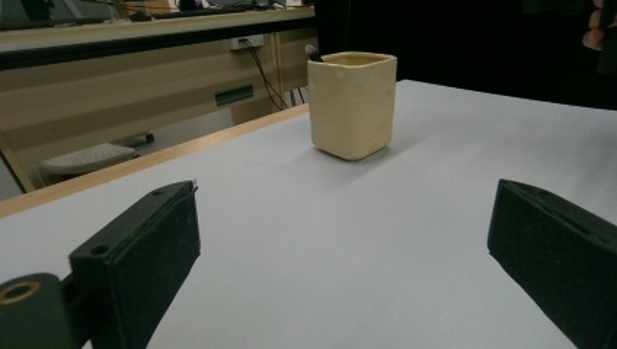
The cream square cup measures 9.7 cm across.
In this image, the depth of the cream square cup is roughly 31.7 cm.
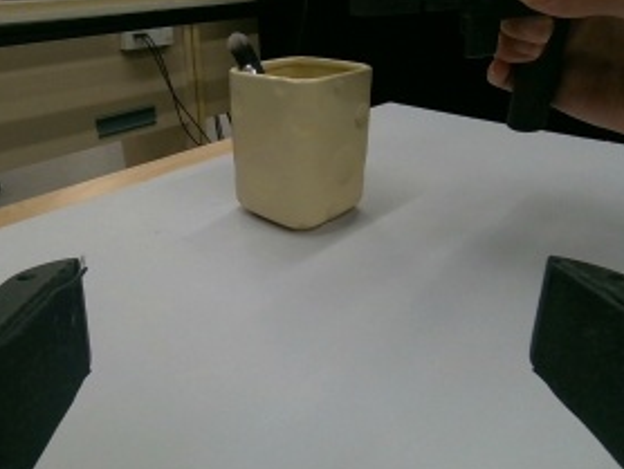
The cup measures 9.6 cm across.
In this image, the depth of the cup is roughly 30.8 cm.
